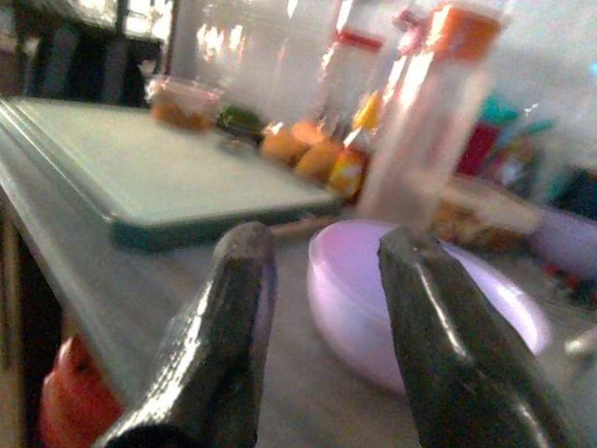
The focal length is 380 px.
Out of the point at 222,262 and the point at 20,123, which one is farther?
the point at 20,123

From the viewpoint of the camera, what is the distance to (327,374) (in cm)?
21.5

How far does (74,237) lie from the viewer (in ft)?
0.945

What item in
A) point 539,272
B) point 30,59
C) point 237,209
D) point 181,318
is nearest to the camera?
point 181,318

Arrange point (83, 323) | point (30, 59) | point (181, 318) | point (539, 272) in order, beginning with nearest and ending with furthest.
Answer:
point (181, 318) < point (83, 323) < point (539, 272) < point (30, 59)

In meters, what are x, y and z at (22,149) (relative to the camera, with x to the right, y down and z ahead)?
(-0.305, -0.076, 0.411)

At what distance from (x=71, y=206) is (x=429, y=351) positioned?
0.347m

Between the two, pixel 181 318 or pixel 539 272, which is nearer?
pixel 181 318

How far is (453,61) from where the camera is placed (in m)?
0.363

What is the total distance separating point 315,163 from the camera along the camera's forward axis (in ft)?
1.782

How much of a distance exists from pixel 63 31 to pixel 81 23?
0.139 feet

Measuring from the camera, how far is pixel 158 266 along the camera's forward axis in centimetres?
28.0

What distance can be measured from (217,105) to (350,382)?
0.498 m

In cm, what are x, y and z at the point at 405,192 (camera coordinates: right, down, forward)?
(11.6, -2.8, 40.8)

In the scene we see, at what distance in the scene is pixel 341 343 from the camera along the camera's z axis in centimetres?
20.3

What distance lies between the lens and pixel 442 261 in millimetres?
74

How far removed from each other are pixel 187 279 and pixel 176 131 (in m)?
0.380

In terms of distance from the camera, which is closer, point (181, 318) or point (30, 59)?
point (181, 318)

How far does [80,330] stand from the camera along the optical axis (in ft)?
0.704

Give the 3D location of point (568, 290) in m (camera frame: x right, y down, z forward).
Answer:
(0.305, 0.081, 0.421)

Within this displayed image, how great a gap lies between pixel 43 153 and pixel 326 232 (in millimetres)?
311

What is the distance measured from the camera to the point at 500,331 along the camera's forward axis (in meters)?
0.060

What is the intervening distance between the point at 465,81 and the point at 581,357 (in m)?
0.265
